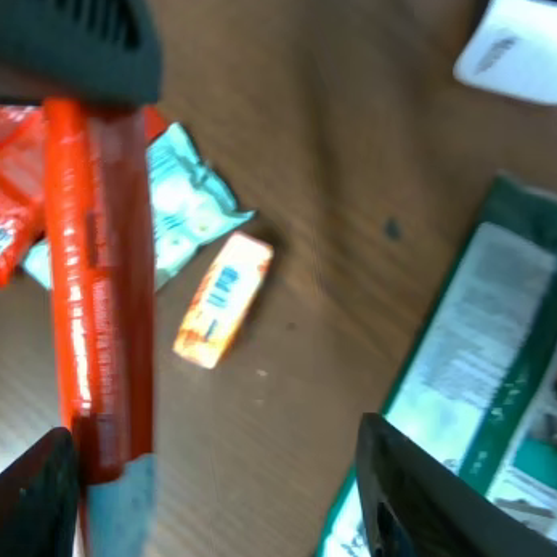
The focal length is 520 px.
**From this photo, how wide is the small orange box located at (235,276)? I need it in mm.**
approx. 29 millimeters

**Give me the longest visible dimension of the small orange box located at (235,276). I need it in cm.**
approx. 8 centimeters

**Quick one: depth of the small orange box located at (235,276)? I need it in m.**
approx. 0.29 meters

